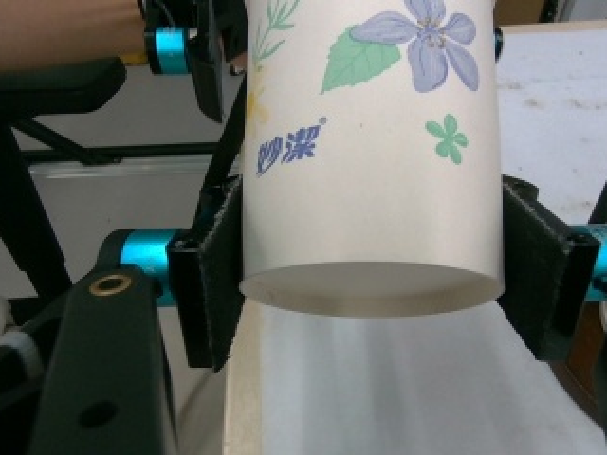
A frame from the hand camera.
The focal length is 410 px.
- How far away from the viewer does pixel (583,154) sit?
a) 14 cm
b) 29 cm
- b
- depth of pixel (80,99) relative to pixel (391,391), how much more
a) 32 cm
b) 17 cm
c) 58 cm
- b
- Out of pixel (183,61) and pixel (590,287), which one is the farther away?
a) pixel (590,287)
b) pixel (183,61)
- b
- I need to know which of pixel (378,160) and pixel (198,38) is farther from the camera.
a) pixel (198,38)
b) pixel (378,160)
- a
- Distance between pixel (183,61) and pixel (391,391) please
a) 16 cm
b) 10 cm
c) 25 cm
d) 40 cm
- a
